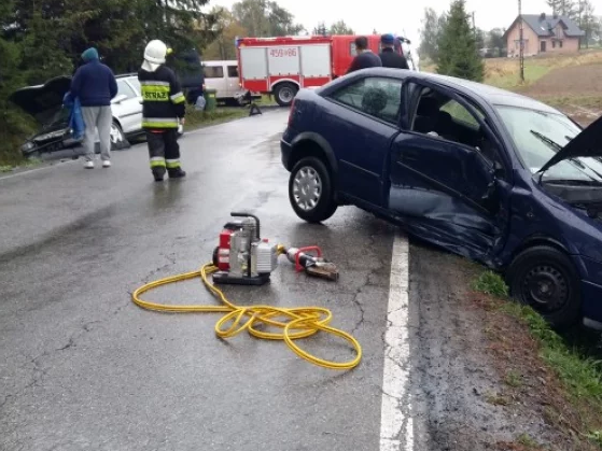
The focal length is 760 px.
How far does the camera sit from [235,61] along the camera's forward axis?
38300mm

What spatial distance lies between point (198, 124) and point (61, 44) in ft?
16.3

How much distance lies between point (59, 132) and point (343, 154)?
948cm

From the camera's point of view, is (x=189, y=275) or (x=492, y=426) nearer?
(x=492, y=426)

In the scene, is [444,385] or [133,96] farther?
[133,96]

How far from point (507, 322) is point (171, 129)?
640 cm

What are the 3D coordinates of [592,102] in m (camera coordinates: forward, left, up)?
(30.58, -12.00, 5.07)

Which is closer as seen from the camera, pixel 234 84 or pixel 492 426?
pixel 492 426

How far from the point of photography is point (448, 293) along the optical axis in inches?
231

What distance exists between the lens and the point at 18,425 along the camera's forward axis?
381cm

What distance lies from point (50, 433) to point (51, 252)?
11.9 ft

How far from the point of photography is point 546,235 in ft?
18.8

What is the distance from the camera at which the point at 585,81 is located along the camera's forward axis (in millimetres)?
46506

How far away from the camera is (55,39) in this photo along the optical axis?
20045mm

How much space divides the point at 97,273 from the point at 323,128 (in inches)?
104

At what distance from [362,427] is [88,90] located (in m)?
9.95

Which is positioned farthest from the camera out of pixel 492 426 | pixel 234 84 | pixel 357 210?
pixel 234 84

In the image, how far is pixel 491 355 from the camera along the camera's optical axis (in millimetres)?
4779

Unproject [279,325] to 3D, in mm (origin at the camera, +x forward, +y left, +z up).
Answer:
(5078, 139, -662)

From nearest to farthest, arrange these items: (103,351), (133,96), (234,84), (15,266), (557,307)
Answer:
(103,351) → (557,307) → (15,266) → (133,96) → (234,84)

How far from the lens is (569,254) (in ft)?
18.3

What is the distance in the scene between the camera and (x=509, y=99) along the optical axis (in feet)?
22.9

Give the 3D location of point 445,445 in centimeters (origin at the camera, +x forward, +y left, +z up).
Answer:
(360, -69, -105)
